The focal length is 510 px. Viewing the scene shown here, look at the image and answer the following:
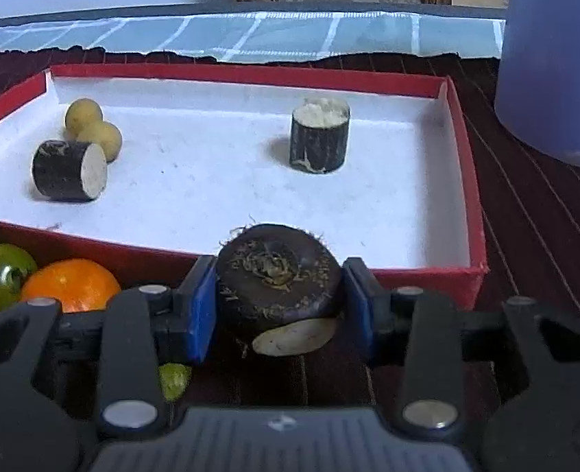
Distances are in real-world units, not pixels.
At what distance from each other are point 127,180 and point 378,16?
0.368m

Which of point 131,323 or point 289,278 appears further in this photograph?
point 289,278

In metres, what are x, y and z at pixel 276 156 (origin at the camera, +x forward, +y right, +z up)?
(0.309, -0.008, 0.048)

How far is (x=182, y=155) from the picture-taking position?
31.8cm

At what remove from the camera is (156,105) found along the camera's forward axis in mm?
370

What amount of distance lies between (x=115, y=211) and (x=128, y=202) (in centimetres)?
1.1

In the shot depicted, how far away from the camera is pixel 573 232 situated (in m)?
0.238

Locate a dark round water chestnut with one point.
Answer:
(278,280)

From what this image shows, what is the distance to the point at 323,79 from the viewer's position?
336 millimetres

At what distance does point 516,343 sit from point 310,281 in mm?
67

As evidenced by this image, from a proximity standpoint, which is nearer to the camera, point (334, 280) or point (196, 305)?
point (196, 305)

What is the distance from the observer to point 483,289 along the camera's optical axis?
0.705ft

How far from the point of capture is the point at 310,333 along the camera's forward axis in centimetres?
13.4

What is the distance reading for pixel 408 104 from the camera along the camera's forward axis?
1.083 feet

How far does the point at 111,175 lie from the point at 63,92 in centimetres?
13.2

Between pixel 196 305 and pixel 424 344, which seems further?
pixel 196 305

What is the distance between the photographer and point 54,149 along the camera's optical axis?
0.866ft

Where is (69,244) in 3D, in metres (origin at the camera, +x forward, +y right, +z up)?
(0.204, -0.093, -0.006)
